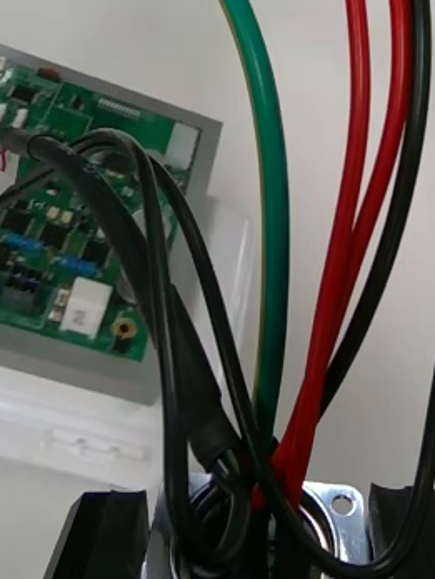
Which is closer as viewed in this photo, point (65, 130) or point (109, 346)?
point (109, 346)

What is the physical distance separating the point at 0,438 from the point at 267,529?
0.906 ft

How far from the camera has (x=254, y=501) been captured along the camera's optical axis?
90 millimetres

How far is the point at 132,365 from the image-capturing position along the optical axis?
26.5cm

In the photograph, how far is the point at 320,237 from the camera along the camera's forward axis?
521 millimetres

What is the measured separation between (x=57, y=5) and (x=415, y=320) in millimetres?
413

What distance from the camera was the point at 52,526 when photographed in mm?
362

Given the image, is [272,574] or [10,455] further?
[10,455]

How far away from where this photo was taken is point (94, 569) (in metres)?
0.090

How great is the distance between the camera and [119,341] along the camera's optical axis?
0.265m

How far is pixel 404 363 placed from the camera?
487 millimetres

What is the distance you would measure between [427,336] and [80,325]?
331 millimetres

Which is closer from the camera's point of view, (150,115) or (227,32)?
(150,115)

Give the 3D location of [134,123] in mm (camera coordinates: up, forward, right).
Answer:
(84, 327, -42)

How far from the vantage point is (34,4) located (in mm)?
562

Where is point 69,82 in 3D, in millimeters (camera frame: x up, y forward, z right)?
(105, 329, -75)

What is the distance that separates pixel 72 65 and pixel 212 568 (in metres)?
0.515
